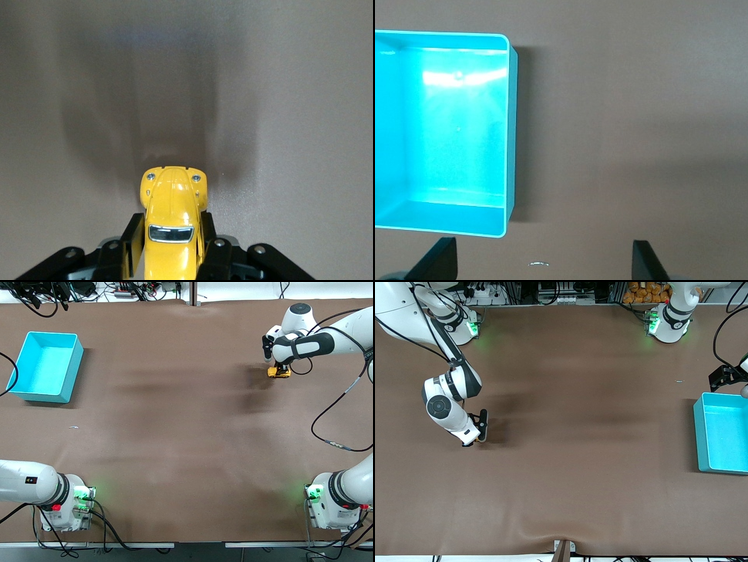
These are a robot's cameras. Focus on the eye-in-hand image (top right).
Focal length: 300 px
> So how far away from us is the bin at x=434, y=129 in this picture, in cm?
57.2 cm.
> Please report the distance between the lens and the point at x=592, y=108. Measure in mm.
549 mm.
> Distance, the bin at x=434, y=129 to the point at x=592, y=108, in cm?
30.3 cm.
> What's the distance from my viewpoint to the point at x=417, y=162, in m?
0.583 m.
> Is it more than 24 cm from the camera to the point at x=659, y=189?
Yes.
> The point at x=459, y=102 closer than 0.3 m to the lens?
No.
